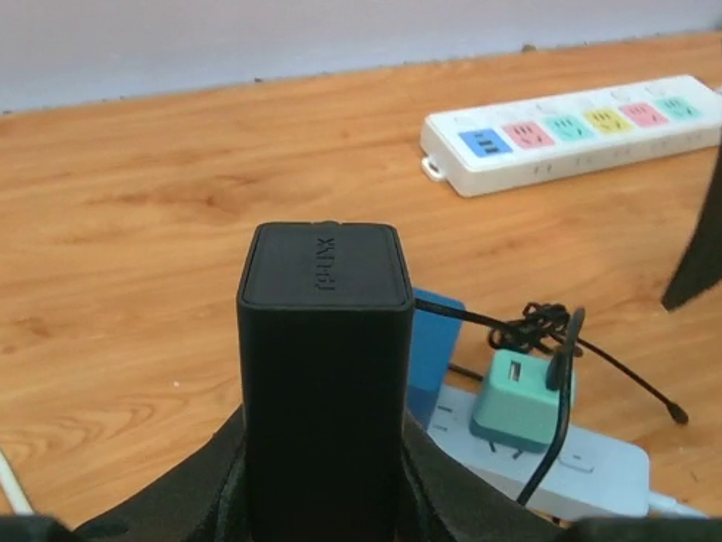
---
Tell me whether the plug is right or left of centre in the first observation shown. Right.
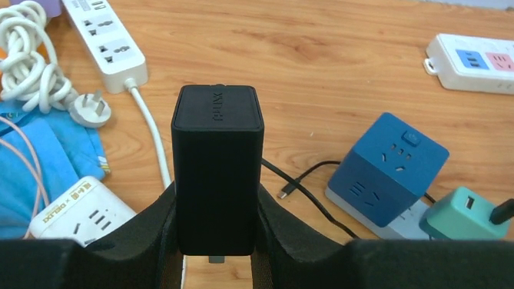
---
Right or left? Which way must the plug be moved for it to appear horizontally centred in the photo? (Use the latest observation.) Right.
